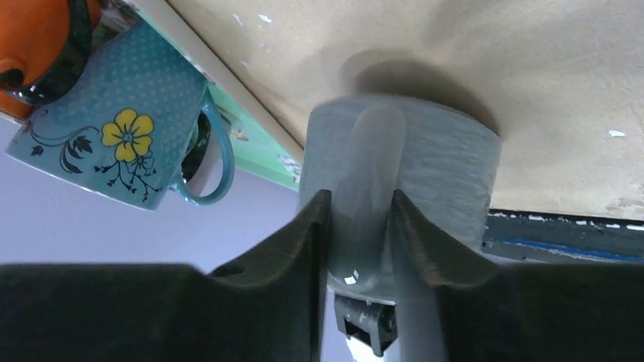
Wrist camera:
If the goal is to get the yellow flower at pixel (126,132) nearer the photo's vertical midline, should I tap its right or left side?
Left.
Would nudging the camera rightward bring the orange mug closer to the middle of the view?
No.
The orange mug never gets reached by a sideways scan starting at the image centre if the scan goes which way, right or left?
Right.
